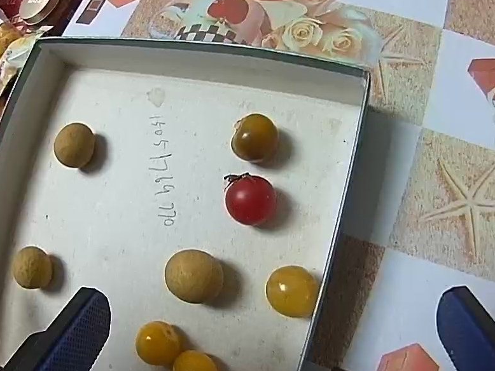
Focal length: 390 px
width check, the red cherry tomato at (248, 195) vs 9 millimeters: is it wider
yes

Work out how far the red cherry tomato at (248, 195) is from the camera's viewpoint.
7 inches

